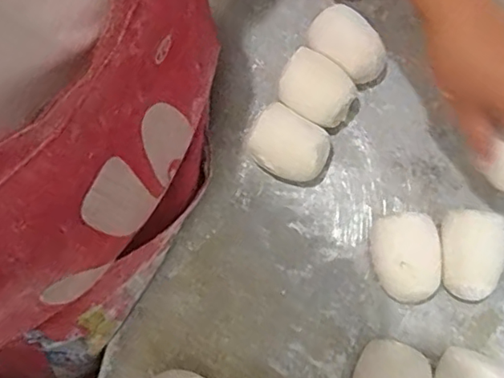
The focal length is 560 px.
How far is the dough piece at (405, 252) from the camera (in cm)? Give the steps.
Opposite edges: (405, 212), (405, 304)
Actual size ≈ 7.0 cm
Size in the image = 304 - 212 = 92 px
Distance = focal length * actual size / size in the image = 560 * 7.0 / 92 = 42.6 cm
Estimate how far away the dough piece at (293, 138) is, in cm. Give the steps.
Opposite edges: (252, 126), (325, 170)
Actual size ≈ 6.9 cm
Size in the image = sqrt((325 - 252)^2 + (170 - 126)^2) = 85 px
Distance = focal length * actual size / size in the image = 560 * 6.9 / 85 = 45.5 cm
